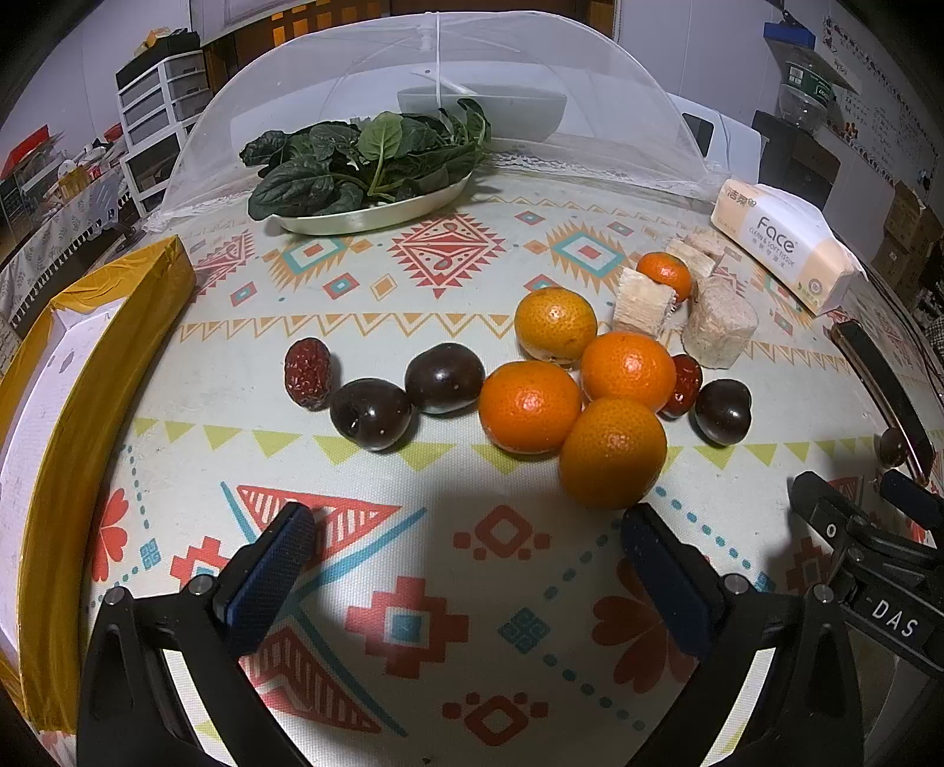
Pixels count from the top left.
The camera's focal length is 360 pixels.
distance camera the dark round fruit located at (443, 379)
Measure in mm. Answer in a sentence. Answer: Seen from the camera, the dark round fruit located at (443, 379) lies at a depth of 123 mm.
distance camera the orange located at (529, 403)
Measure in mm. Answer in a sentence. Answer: Seen from the camera, the orange located at (529, 403) lies at a depth of 107 mm.
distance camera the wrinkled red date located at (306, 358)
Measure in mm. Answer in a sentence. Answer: Seen from the camera, the wrinkled red date located at (306, 358) lies at a depth of 135 mm.
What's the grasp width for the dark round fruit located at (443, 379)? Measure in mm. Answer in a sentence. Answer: A gripper closing on the dark round fruit located at (443, 379) needs an opening of about 28 mm.
